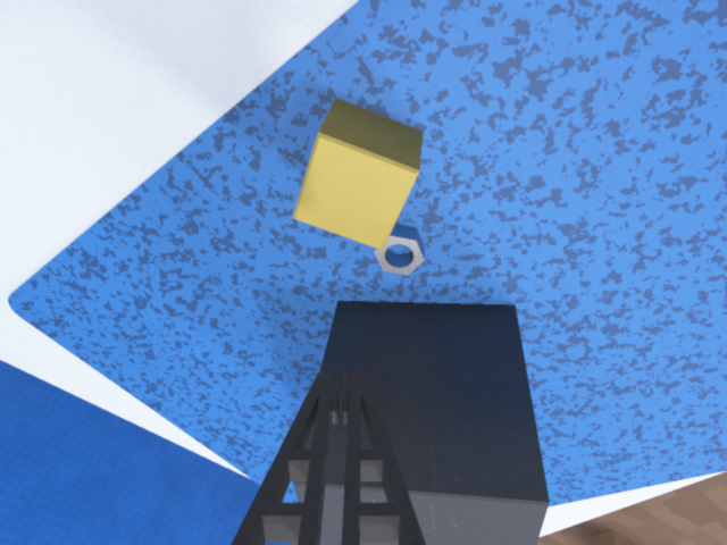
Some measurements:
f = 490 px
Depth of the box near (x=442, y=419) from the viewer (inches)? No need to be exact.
7 inches.
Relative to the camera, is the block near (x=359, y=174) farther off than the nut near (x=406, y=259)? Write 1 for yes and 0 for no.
0
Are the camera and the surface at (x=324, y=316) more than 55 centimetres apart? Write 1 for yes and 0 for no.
0
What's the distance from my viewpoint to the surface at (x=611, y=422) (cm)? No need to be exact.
28 centimetres.
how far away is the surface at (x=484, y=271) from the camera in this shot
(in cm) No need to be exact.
22 centimetres.
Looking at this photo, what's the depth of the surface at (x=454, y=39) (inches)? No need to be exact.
7 inches.
